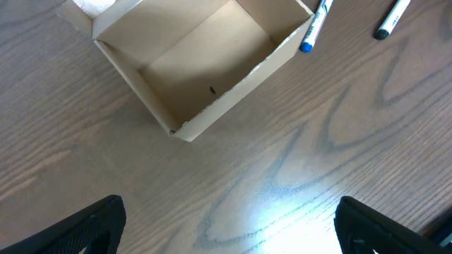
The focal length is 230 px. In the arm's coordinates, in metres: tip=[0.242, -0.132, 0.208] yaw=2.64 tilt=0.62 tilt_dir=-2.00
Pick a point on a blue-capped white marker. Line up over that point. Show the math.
Blue-capped white marker: pixel (313, 32)
Going straight down, the gripper lands at: (234, 178)
Offset right in the image ≈ 0.108 m
Offset up in the image ≈ 0.201 m
Image right, in the arm's axes = (cos(yaw), sin(yaw)) = (cos(2.64), sin(2.64)) = (-0.877, 0.481)
Image up, in the arm's axes = (-sin(yaw), cos(yaw)) = (-0.481, -0.877)
Move = offset right * image right + offset up * image up = 0.108 * (-0.877, 0.481) + 0.201 * (-0.481, -0.877) = (-0.191, -0.124) m
Goal = tip + move = (0.242, -0.132) + (-0.191, -0.124) = (0.051, -0.256) m
Length of the move = sqrt((-0.191)^2 + (-0.124)^2) = 0.228 m
Already lined up (within 0.02 m)? 0.228 >= 0.02, so no
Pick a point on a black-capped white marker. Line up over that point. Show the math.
Black-capped white marker: pixel (385, 30)
Going straight down, the gripper lands at: (234, 178)
Offset right in the image ≈ 0.206 m
Offset up in the image ≈ 0.202 m
Image right, in the arm's axes = (cos(yaw), sin(yaw)) = (cos(2.64), sin(2.64)) = (-0.877, 0.481)
Image up, in the arm's axes = (-sin(yaw), cos(yaw)) = (-0.481, -0.877)
Move = offset right * image right + offset up * image up = 0.206 * (-0.877, 0.481) + 0.202 * (-0.481, -0.877) = (-0.278, -0.078) m
Goal = tip + move = (0.242, -0.132) + (-0.278, -0.078) = (-0.036, -0.210) m
Length of the move = sqrt((-0.278)^2 + (-0.078)^2) = 0.289 m
Already lined up (within 0.02 m)? 0.289 >= 0.02, so no
